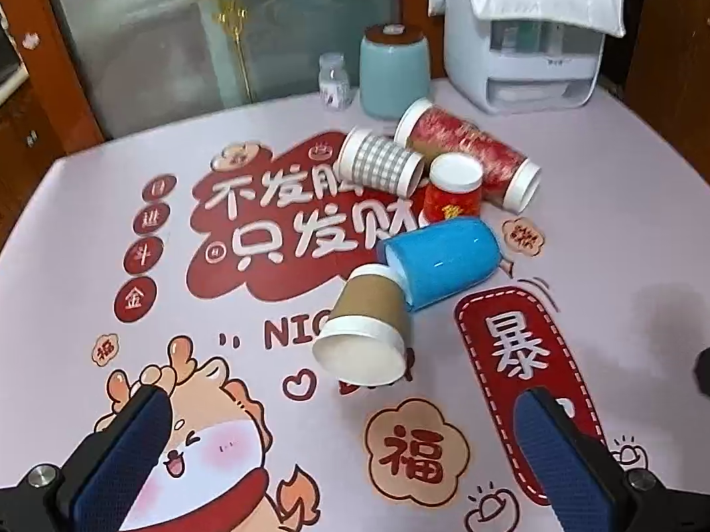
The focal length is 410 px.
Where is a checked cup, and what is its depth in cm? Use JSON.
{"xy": [380, 159], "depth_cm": 45.7}
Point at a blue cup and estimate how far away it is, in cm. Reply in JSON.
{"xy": [441, 266], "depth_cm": 35.4}
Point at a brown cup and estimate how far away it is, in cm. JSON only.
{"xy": [364, 326], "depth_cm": 30.4}
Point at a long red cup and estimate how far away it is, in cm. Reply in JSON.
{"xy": [469, 146], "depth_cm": 43.9}
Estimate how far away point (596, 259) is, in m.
0.406
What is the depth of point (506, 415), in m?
0.312
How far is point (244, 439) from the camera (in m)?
0.319
